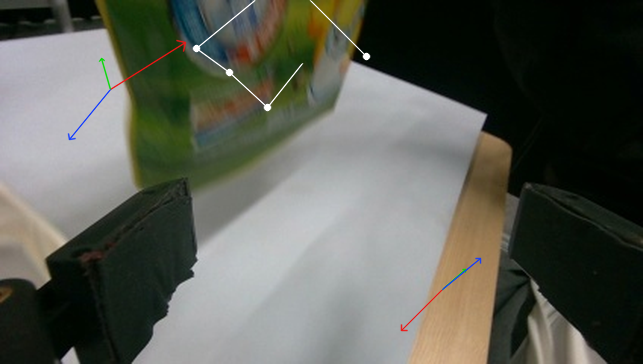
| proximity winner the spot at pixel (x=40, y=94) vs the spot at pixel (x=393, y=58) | the spot at pixel (x=40, y=94) |
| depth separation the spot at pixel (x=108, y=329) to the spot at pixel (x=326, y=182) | 9.4in |
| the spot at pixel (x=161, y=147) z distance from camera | 6.1in |
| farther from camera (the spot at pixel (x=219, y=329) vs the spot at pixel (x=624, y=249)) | the spot at pixel (x=219, y=329) |
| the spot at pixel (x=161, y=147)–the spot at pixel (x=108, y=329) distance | 4.5in |
